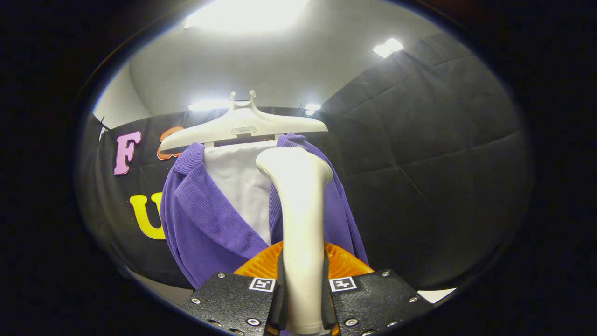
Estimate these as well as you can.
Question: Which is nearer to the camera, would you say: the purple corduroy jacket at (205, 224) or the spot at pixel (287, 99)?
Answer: purple corduroy jacket at (205, 224)

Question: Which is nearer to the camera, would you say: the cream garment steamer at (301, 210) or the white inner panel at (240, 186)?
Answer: cream garment steamer

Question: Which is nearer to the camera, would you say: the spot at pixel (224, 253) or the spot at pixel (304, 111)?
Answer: spot at pixel (224, 253)

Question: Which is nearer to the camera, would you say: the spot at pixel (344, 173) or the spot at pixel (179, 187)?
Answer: spot at pixel (179, 187)

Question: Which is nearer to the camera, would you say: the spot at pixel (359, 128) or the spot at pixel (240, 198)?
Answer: spot at pixel (240, 198)

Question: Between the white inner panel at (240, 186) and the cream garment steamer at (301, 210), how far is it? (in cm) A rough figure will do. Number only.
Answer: 18

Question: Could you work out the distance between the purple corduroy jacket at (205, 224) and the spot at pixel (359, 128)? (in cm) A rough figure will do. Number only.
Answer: 81

